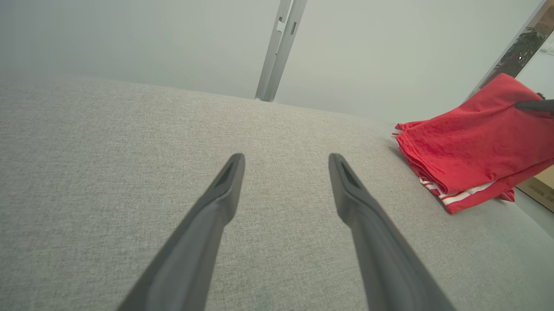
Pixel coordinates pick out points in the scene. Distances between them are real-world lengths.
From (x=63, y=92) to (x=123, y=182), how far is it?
0.632 ft

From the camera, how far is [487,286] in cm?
23.3

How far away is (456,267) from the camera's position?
0.234 meters

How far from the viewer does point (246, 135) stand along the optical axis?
0.296m

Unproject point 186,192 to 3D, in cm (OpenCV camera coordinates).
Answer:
(-8.6, 4.2, 19.6)

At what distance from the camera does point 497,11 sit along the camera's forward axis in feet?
2.476

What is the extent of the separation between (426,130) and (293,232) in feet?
1.112

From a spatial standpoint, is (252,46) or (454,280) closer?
(454,280)

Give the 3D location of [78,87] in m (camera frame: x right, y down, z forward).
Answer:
(-0.280, -0.086, 0.280)

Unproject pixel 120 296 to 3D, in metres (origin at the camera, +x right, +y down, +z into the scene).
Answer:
(-0.101, 0.095, 0.126)

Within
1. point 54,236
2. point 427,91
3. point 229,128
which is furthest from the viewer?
point 427,91

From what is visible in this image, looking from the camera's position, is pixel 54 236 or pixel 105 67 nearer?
pixel 54 236

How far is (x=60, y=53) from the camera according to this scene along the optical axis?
486mm

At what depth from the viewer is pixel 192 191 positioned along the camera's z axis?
0.654 feet

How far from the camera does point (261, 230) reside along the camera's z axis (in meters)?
0.191

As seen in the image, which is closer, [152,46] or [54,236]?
[54,236]

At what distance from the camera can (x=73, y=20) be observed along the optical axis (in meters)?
0.457

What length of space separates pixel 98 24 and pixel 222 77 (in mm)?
324

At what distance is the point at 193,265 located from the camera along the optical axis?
6.0cm

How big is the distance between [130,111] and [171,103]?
59mm

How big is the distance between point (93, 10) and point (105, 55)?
10.6cm

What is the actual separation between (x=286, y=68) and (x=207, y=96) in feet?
1.388

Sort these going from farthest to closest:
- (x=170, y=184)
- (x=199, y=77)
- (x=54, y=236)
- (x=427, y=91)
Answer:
(x=427, y=91) → (x=199, y=77) → (x=170, y=184) → (x=54, y=236)
